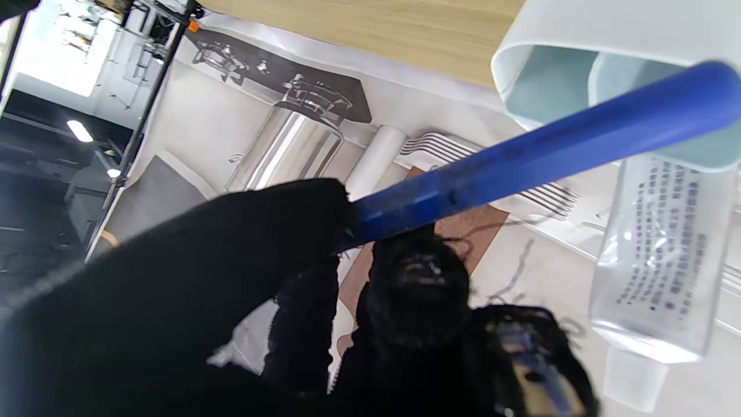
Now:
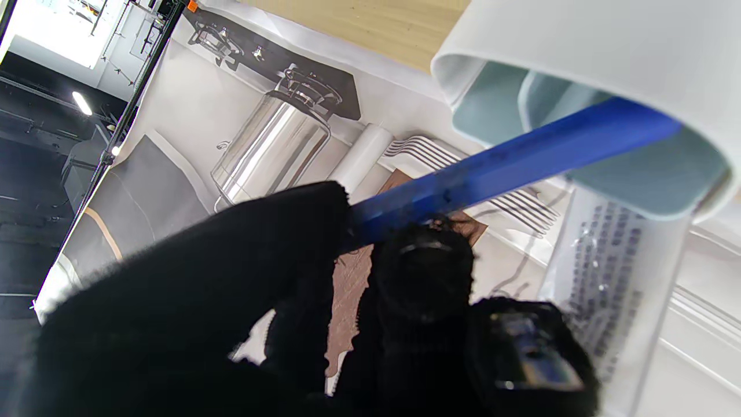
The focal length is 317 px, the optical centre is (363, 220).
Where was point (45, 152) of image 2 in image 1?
[47, 181]
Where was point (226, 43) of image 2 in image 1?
[230, 60]
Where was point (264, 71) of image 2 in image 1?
[271, 83]
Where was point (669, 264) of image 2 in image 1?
[725, 209]
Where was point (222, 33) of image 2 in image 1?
[226, 51]
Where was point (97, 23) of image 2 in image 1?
[89, 51]
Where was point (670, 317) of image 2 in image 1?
[694, 286]
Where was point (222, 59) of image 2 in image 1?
[227, 75]
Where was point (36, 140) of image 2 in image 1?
[37, 170]
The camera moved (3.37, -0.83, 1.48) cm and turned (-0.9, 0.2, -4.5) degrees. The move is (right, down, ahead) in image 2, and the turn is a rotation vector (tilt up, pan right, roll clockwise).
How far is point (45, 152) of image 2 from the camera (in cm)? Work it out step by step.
Same point in image 1: (47, 181)
Lens distortion: small
With the camera's turn undone = (47, 181) rotated by (0.9, -0.2, 4.5) degrees = (48, 151)
Disparity in x = 48 − 45 = 3 px, too small to triangulate
Depth by eye ≈ 417.2 cm
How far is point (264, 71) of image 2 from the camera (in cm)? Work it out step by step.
Same point in image 1: (271, 83)
Lens distortion: small
With the camera's turn undone = (271, 83) rotated by (0.9, -0.2, 4.5) degrees = (280, 70)
Disparity in x = 280 − 264 = 16 px
Pixels from centre = 280 − 363 = -83 px
Depth = (focal length × move right − pixels from centre × move ahead) ÷ disparity = (317 × 3.37 − (-83) × 1.48) ÷ 16 = (1068.29 − (-122.84)) ÷ 16 = 1191.13 ÷ 16 = 74.4 cm
